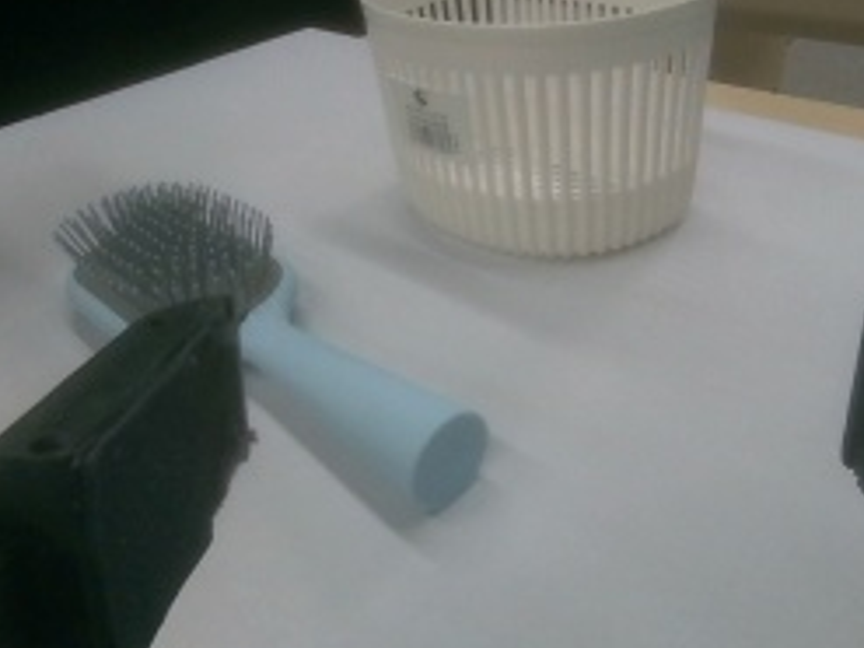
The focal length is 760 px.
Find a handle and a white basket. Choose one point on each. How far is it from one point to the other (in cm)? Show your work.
Handle: pixel (400, 436), depth ~ 21.5 cm
White basket: pixel (540, 47), depth ~ 27.6 cm
Gap in the image plane ~ 13.6 cm
Depth gap = 27.6 - 21.5 = 6.1 cm
Total distance = sqrt(gap in the image plane**2 + depth gap**2) = sqrt(13.6**2 + 6.1**2) = 14.9 cm
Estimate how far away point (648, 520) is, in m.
0.213
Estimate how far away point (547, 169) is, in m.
0.304
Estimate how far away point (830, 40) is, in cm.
147.1
